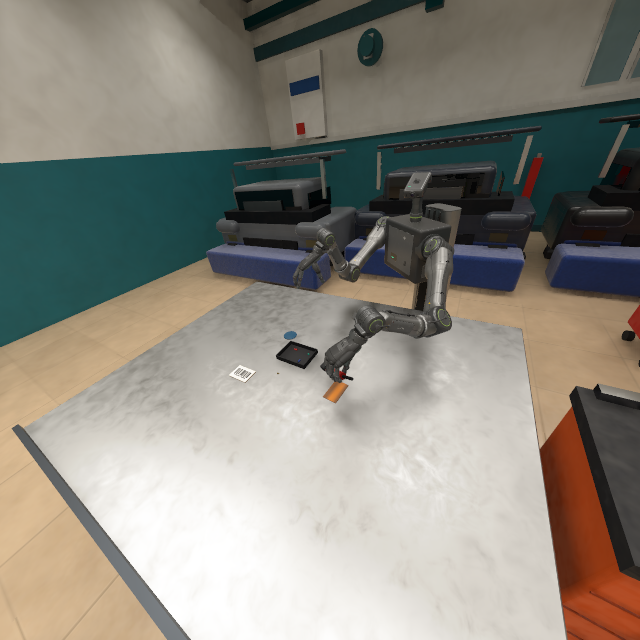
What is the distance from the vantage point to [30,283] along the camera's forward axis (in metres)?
3.151

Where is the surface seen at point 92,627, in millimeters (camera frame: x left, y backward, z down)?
(980, -1061, 1324)

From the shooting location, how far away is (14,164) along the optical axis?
2.857m

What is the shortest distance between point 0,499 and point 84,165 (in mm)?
3897

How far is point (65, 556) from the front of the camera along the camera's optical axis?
4.173ft

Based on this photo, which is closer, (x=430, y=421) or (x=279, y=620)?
(x=279, y=620)

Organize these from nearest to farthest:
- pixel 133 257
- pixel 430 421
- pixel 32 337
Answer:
pixel 430 421
pixel 32 337
pixel 133 257

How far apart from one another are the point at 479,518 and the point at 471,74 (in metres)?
5.891

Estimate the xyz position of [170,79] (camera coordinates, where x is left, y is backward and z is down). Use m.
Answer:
(2.437, -4.016, -3.921)

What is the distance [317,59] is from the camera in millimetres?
4705

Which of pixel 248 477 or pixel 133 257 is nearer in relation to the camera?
pixel 248 477

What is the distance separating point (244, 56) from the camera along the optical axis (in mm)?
5050

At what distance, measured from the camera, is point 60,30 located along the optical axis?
2948 mm

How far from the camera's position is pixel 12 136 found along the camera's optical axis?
2806mm

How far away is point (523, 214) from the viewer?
2.728m

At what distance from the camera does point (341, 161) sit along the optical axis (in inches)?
219.03

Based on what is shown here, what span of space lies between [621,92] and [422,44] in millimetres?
2890

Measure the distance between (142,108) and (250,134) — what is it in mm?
2320

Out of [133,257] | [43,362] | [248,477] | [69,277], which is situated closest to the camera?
[248,477]

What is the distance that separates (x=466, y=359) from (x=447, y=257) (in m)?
0.453

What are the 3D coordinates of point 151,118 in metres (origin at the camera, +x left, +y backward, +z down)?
(2.669, -3.902, -3.191)

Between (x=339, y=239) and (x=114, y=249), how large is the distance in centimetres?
349.1

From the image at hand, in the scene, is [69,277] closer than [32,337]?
No
